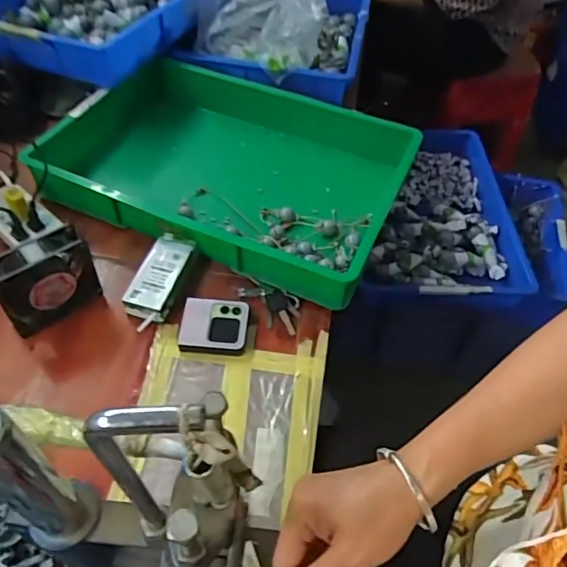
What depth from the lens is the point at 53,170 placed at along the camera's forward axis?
0.810m

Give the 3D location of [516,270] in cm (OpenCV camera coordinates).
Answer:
(51.7, -2.8, 114.9)

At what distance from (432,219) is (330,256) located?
0.544 m

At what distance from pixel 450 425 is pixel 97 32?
1.075 meters

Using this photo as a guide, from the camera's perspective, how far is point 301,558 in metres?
0.338

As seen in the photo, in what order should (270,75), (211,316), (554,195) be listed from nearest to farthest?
(211,316)
(270,75)
(554,195)

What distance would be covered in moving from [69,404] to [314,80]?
759mm

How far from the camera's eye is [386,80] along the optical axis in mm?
1726

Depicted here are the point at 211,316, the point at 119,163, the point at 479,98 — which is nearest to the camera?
the point at 211,316

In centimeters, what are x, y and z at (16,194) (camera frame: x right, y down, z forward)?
(-41.4, -13.7, 80.1)

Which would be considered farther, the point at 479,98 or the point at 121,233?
the point at 479,98

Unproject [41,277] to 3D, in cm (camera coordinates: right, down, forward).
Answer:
(-31.3, -0.8, 66.8)

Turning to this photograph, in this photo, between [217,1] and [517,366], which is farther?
[217,1]

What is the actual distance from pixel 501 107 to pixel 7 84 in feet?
5.099

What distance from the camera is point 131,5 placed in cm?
115.1

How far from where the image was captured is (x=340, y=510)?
0.331 metres

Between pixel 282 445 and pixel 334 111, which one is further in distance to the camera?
pixel 334 111

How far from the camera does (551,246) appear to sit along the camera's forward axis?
1359 millimetres

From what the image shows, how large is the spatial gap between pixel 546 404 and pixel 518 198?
1263mm

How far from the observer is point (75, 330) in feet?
2.407

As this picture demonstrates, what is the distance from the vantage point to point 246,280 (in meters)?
0.776

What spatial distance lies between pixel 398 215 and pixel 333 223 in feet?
1.651

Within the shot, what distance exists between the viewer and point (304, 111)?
968 millimetres
